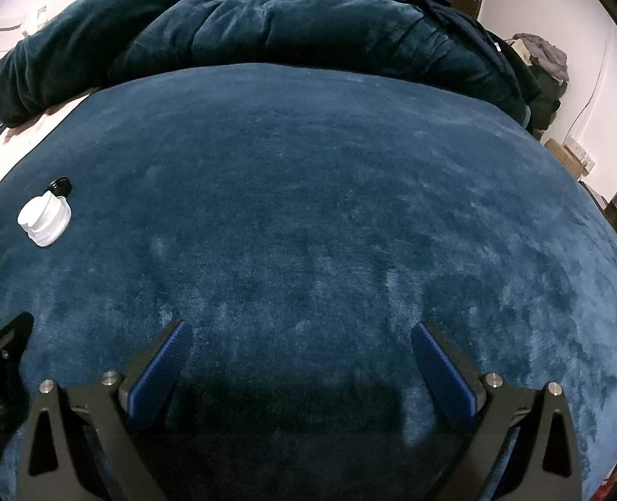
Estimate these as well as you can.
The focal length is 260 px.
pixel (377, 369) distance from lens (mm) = 105
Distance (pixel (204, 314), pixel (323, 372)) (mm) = 60
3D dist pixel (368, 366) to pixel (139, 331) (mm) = 107
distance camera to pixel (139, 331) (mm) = 100
